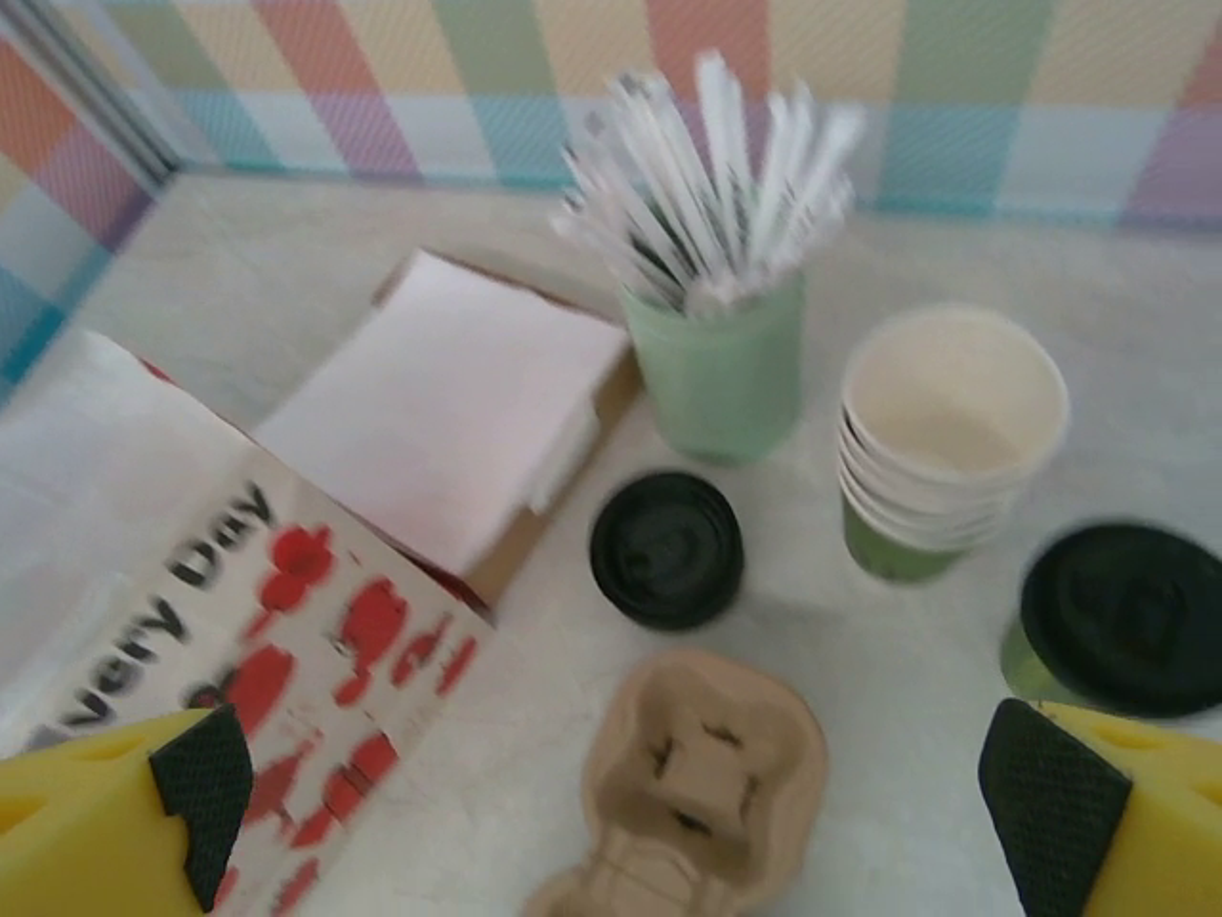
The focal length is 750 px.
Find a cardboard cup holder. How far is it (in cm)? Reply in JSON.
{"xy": [707, 765], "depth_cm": 38.3}
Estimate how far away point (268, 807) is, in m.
0.358
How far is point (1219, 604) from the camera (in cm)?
30.4
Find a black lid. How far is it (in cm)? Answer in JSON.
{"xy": [669, 539], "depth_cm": 45.2}
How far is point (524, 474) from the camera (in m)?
0.475
